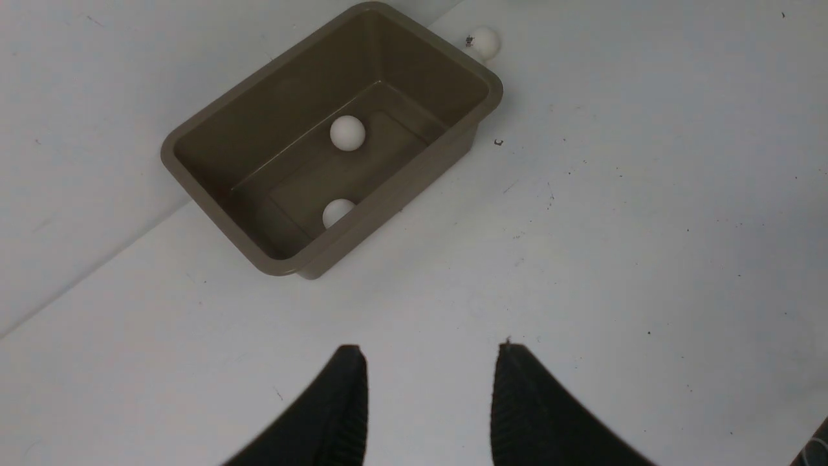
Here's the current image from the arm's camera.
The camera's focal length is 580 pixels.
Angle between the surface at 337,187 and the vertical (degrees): 90
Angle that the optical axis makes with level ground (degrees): 58
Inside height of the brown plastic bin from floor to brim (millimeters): 93
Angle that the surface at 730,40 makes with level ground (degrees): 0
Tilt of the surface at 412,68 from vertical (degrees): 9
